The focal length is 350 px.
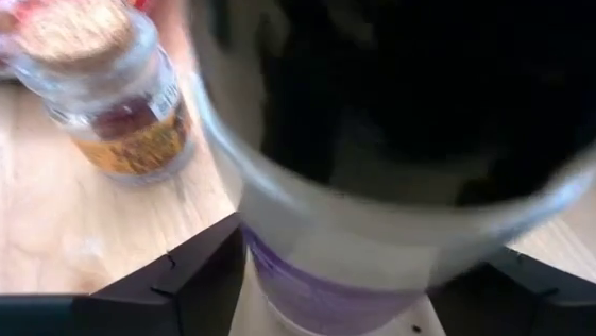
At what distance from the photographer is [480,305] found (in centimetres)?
7.3

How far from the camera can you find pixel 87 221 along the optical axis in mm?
130

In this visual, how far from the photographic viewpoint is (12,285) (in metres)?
0.12

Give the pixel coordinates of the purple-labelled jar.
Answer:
[379, 237]

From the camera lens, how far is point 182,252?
76 mm

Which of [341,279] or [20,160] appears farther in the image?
[20,160]

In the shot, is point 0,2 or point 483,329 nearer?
point 483,329

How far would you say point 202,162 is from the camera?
146mm

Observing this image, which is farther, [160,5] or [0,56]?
[160,5]

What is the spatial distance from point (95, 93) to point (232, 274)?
64 mm

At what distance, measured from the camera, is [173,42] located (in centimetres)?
18.6

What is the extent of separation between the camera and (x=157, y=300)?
55 mm

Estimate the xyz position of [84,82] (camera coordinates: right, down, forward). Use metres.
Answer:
(-0.059, -0.023, 0.093)

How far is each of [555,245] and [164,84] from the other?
152mm

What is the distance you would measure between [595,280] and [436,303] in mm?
71

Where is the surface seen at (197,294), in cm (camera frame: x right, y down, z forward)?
(-2.0, 2.5, 6.7)

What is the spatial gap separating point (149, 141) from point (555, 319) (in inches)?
4.52

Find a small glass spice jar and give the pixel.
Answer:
(113, 99)

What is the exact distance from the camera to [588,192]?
0.446ft
